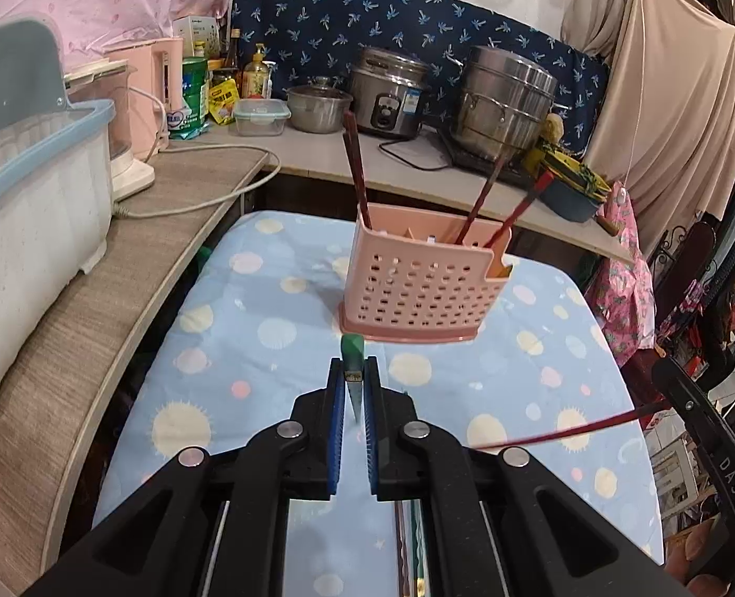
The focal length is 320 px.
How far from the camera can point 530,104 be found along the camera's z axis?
0.663 m

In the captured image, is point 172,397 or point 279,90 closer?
point 172,397

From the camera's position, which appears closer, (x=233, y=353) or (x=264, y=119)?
(x=233, y=353)

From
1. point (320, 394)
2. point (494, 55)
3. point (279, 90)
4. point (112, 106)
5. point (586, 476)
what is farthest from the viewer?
point (279, 90)

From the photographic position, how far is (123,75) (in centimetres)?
30.0

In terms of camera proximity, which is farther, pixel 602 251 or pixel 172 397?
pixel 602 251

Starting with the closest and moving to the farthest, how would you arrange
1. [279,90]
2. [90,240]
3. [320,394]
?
[320,394]
[90,240]
[279,90]

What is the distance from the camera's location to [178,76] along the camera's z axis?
0.410 metres

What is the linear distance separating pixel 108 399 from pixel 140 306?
0.104 meters

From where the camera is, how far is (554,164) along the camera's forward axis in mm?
736

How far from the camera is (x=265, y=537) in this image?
4.5 cm

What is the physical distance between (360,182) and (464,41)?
99.8 cm

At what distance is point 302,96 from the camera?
717 millimetres

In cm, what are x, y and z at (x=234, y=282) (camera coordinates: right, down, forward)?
(-17.7, -2.0, 40.4)

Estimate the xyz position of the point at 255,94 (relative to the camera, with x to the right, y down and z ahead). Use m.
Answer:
(-0.344, -0.633, 0.815)

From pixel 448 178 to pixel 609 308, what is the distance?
2.340 feet

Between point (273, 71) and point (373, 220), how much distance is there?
3.438 feet

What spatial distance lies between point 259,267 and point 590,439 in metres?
0.522

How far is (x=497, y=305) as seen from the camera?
1.588 ft

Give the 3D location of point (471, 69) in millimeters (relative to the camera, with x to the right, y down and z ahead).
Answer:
(293, -617, 684)

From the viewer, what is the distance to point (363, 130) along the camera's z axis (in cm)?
85.5

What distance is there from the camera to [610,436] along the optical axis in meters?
0.330

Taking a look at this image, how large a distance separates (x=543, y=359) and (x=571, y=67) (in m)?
1.154
